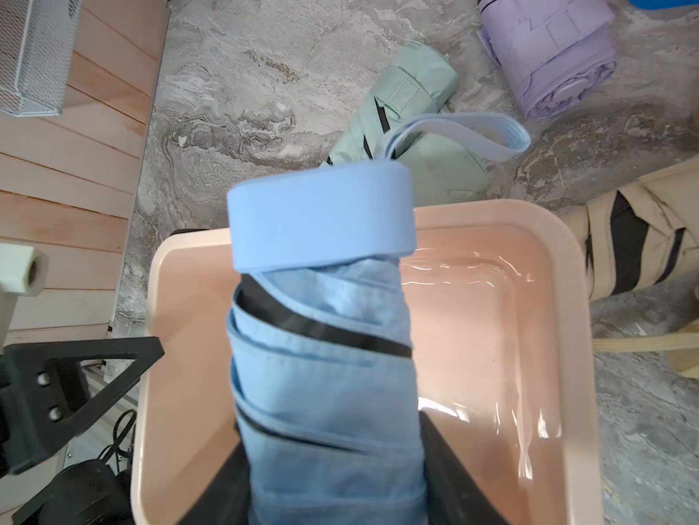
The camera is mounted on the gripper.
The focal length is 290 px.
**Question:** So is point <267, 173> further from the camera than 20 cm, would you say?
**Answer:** Yes.

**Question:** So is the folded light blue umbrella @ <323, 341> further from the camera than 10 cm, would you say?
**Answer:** No.

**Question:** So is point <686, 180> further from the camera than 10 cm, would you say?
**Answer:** Yes.

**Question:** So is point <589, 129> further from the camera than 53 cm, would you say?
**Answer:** No.

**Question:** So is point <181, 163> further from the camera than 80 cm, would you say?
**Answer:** No.

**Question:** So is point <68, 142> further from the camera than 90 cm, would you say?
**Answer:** No.

